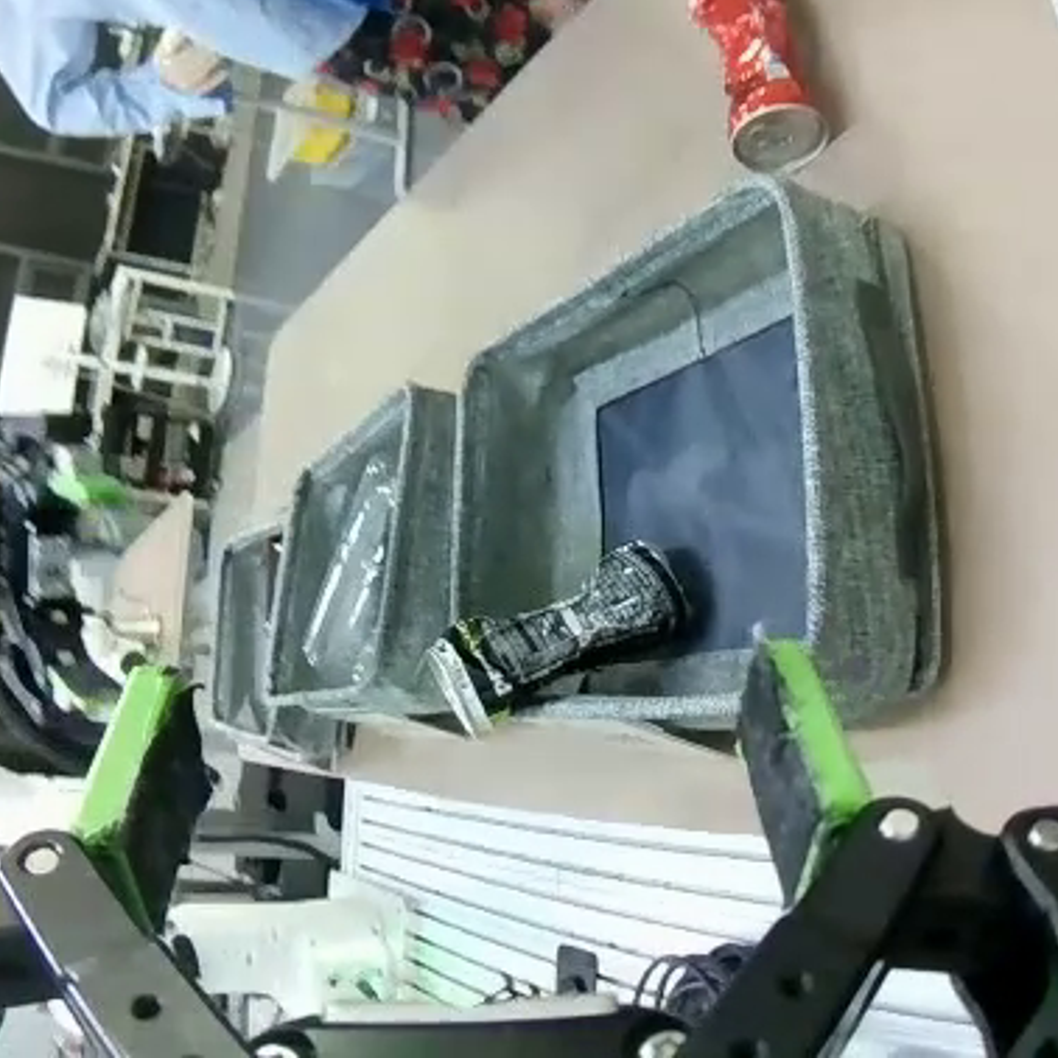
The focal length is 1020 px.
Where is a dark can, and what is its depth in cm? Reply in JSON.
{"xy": [566, 622], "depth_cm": 49.7}
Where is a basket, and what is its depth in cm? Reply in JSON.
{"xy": [860, 440], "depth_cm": 37.6}
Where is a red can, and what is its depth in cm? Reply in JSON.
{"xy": [754, 57], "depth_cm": 49.5}
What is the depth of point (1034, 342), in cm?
35.9
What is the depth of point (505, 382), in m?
0.632
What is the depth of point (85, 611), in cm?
48.2
